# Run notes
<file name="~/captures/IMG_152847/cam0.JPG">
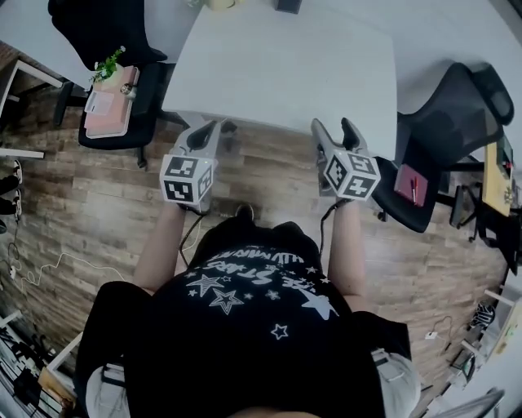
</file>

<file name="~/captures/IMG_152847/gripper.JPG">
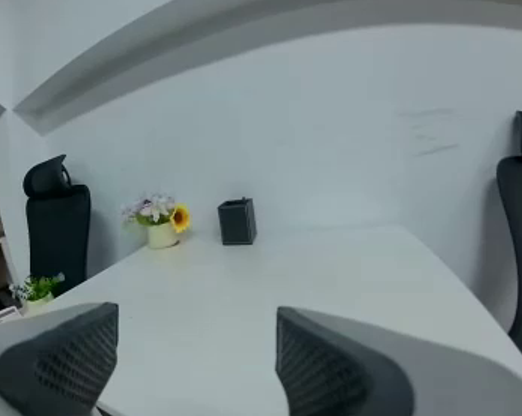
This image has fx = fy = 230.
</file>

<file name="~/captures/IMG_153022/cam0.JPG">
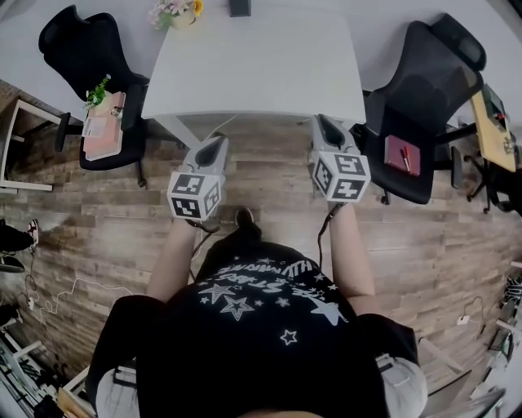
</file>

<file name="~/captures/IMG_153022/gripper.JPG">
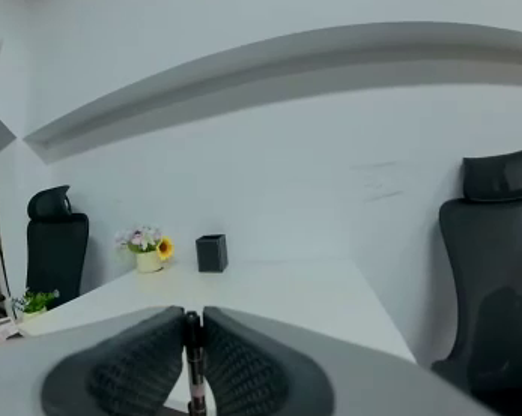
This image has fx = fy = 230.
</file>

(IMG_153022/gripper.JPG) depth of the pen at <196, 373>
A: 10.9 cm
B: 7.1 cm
A
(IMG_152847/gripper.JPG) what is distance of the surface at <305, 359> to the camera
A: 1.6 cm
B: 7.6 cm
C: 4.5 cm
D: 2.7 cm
B
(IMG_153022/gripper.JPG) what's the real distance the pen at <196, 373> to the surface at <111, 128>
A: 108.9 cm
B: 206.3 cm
A
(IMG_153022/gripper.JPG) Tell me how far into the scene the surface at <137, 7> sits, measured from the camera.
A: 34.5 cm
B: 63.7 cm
B
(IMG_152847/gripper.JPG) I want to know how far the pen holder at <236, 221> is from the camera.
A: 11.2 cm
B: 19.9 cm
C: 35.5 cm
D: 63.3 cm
D
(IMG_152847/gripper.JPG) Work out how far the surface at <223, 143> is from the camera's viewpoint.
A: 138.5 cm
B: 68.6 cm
B
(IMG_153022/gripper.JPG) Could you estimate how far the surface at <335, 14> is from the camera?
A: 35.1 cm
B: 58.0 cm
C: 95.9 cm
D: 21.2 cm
B
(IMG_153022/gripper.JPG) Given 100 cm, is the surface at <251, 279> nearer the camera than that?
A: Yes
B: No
A
